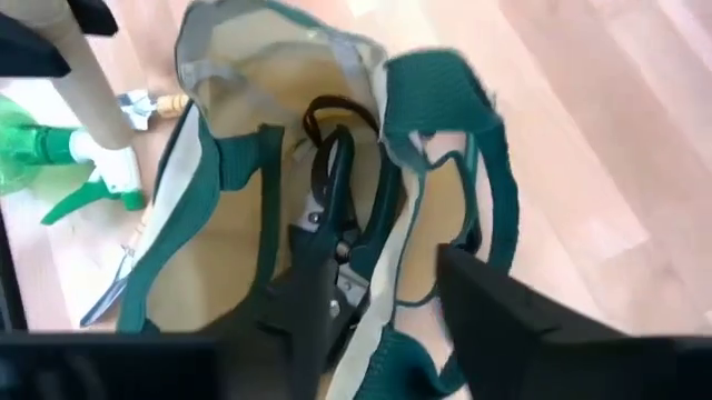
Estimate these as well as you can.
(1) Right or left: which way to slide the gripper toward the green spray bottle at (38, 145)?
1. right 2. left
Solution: 2.
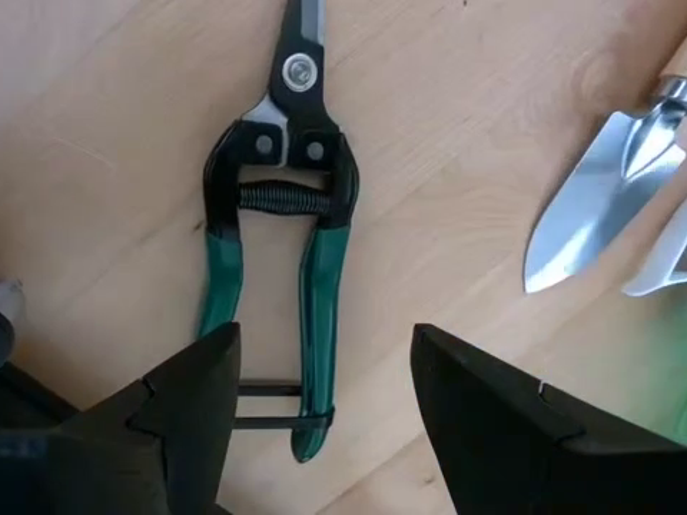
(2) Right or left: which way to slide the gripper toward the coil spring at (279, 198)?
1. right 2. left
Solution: 2.
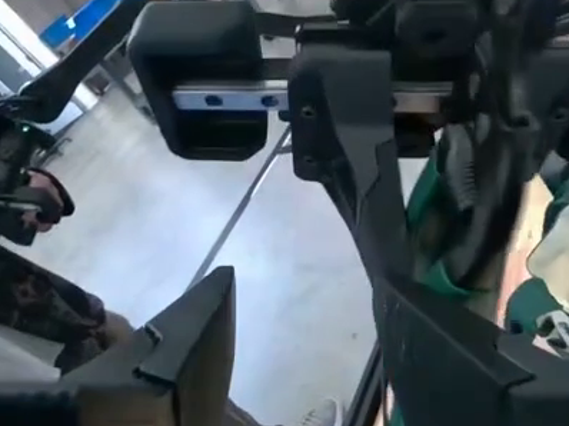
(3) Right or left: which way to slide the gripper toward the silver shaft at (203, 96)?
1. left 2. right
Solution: 1.
